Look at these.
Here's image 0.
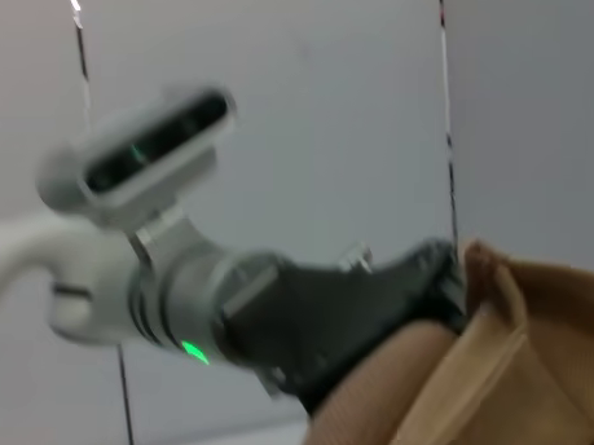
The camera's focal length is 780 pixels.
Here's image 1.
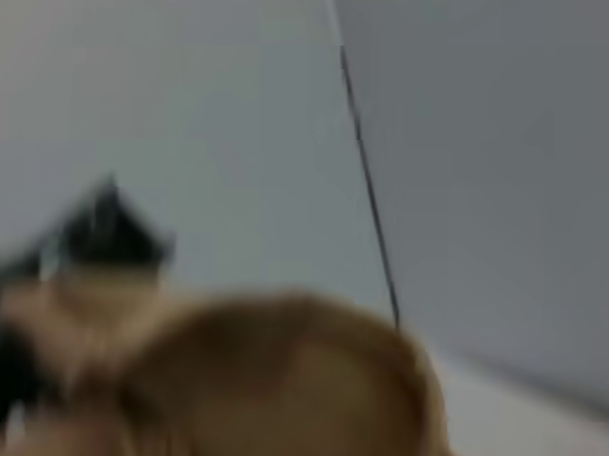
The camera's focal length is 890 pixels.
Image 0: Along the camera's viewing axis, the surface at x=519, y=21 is 78.5 cm out.
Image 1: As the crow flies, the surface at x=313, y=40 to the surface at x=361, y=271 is 23.2 cm.
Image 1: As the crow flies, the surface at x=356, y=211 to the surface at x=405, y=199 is 6.3 cm.
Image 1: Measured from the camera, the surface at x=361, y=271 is 89.2 cm away.
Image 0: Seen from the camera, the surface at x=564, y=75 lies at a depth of 73.5 cm.
